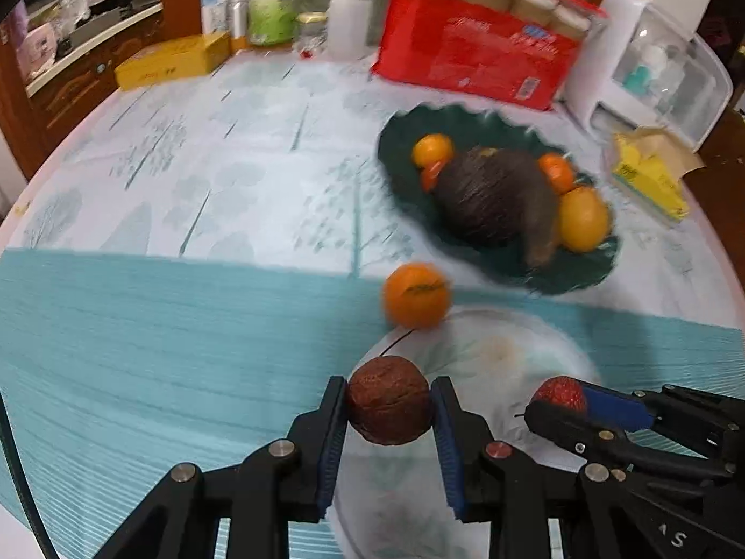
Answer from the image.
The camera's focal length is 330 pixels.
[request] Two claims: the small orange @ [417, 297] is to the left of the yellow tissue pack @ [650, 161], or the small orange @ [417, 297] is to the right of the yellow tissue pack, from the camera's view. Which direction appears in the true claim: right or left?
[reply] Left
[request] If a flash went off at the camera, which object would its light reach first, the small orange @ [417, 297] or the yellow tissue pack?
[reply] The small orange
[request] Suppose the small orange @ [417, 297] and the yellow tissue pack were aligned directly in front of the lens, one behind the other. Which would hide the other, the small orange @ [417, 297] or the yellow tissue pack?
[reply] The small orange
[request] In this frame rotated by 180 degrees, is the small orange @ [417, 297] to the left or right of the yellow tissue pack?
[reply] Right
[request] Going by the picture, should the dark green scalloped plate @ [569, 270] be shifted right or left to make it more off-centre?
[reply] Right
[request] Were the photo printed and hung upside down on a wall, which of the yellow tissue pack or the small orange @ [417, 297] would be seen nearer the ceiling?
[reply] The small orange
